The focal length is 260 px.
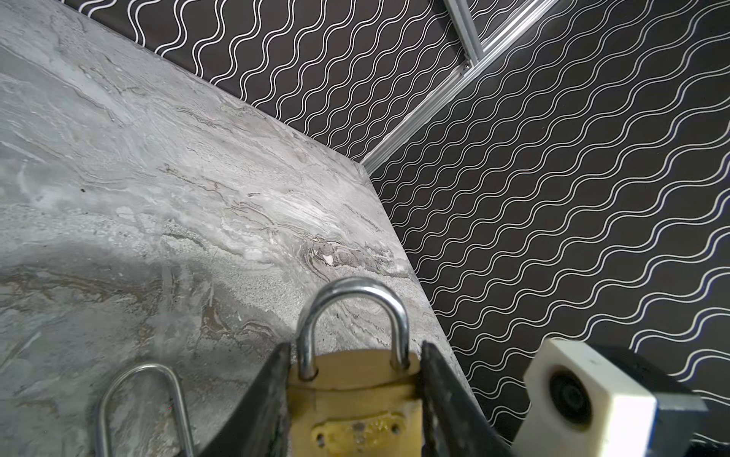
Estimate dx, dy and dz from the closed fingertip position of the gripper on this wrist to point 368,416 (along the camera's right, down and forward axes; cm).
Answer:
(0.4, 1.4, -0.7)

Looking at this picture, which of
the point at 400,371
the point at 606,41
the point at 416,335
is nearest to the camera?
the point at 400,371

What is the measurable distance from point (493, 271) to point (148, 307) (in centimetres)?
59.7

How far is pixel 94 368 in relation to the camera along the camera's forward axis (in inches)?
6.60

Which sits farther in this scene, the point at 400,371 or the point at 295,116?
the point at 295,116

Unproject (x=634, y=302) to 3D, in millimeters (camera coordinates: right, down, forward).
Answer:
(462, 139, 428)

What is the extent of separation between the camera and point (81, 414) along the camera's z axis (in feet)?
0.506

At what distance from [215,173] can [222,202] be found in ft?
0.146

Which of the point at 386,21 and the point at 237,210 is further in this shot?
the point at 386,21

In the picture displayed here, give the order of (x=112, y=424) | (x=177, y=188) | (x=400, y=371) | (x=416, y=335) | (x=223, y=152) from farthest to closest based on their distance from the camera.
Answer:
1. (x=416, y=335)
2. (x=223, y=152)
3. (x=177, y=188)
4. (x=112, y=424)
5. (x=400, y=371)

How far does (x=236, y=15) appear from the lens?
414 mm

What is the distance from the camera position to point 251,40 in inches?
17.68

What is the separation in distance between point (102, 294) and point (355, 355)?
0.695 ft

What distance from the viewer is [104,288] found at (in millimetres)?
193

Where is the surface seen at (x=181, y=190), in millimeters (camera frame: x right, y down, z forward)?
(-198, -24, 284)

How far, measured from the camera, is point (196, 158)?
0.324 m

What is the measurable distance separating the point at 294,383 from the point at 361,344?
0.303 meters

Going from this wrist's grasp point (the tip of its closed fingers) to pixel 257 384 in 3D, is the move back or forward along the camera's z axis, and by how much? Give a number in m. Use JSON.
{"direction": "back", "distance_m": 0.021}

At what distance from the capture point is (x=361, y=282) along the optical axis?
84mm

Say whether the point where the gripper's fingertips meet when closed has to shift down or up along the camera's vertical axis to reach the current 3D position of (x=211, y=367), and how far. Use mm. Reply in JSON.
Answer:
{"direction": "down", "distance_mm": 70}

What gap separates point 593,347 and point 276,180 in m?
0.405

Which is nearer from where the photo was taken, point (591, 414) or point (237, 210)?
point (591, 414)

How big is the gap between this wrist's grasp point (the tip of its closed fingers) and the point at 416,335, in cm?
42.8

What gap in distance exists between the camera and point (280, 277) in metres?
0.320

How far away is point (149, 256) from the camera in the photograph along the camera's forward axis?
0.744ft

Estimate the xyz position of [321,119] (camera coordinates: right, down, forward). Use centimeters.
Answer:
(-9.4, -21.9, 63.6)

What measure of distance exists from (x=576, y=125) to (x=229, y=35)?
2.223 ft
